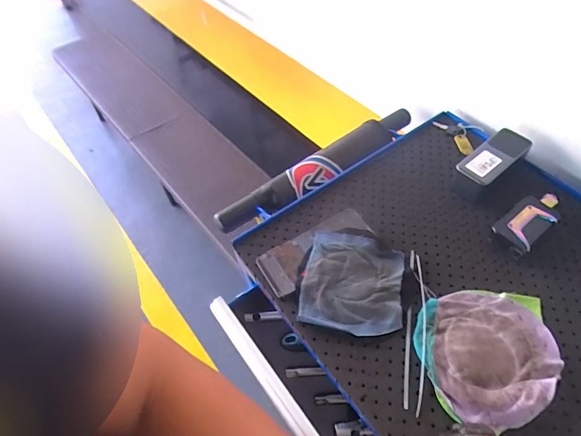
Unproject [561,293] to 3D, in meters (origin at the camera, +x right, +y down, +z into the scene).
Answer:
(0.352, 0.099, 0.495)

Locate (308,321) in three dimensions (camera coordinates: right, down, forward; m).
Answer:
(0.024, 0.132, 0.506)

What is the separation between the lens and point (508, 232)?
531 mm

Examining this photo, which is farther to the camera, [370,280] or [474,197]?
[474,197]

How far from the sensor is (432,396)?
1.437 ft

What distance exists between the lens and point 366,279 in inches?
20.70

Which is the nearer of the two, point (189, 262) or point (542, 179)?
point (542, 179)

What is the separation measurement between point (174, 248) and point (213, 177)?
74.7 cm

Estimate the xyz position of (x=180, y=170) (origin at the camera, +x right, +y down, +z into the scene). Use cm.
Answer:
(-42.8, -18.4, 158.9)

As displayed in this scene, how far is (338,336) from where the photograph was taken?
0.492 metres

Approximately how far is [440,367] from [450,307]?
8.1cm

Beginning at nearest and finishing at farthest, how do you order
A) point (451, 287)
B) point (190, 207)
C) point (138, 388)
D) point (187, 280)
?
point (138, 388) → point (451, 287) → point (190, 207) → point (187, 280)

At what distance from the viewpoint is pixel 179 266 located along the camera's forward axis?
1.997 m

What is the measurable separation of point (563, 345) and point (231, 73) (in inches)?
66.88

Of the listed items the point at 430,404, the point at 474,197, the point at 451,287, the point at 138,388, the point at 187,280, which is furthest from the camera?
the point at 187,280

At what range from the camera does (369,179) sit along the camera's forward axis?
63.8cm

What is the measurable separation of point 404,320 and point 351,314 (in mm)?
67

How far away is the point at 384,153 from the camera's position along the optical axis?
680 mm

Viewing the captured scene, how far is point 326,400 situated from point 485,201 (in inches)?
14.51

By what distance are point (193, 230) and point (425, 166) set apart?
162.8 centimetres

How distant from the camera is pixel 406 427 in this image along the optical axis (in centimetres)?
42.5

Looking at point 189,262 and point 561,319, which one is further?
point 189,262

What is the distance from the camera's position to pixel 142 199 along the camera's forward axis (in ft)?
7.252
